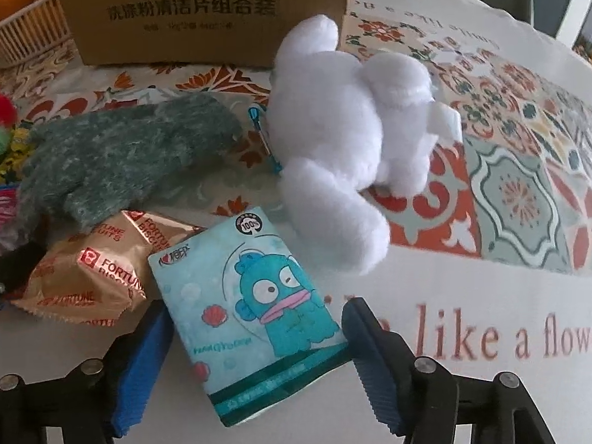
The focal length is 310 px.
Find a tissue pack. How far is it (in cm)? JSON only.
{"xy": [256, 329], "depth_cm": 9.8}
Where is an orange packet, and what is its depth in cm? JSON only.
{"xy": [96, 279], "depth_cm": 9.8}
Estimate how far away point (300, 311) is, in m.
0.102
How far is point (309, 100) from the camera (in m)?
0.125
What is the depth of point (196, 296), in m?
0.105
